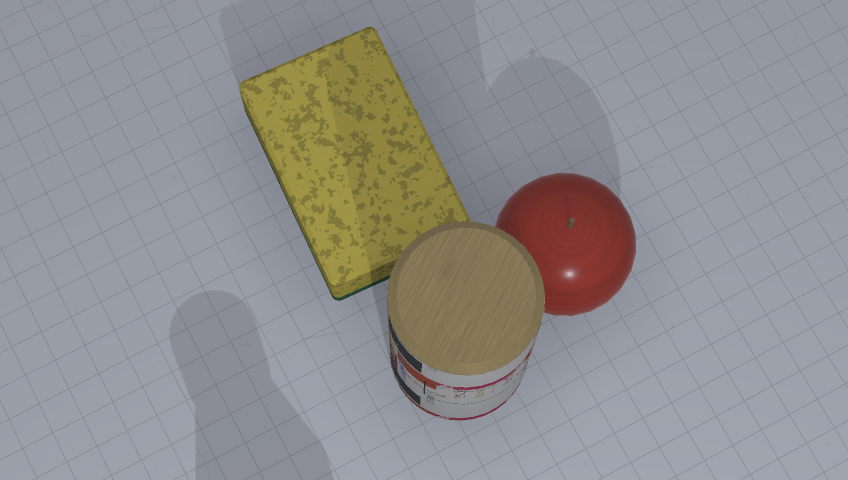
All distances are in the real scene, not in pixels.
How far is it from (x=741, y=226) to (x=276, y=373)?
0.787 ft

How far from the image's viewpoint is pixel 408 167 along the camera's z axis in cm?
81.9

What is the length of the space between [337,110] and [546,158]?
4.30 inches

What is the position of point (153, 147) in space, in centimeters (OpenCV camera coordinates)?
(-13.5, -4.6, 85.6)

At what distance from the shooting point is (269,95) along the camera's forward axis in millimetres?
828

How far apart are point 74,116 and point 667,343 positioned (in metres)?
0.315

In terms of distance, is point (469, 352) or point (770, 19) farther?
point (770, 19)

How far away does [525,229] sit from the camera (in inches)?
30.95

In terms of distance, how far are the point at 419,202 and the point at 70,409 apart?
0.637 feet

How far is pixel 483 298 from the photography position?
71.1cm

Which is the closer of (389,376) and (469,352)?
(469,352)

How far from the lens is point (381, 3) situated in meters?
0.877

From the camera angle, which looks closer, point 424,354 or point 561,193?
point 424,354

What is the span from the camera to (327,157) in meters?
0.820

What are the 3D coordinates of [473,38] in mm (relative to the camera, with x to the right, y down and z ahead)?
(25, -103, 873)

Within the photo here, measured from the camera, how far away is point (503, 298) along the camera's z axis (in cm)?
71.1

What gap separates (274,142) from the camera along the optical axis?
2.695ft
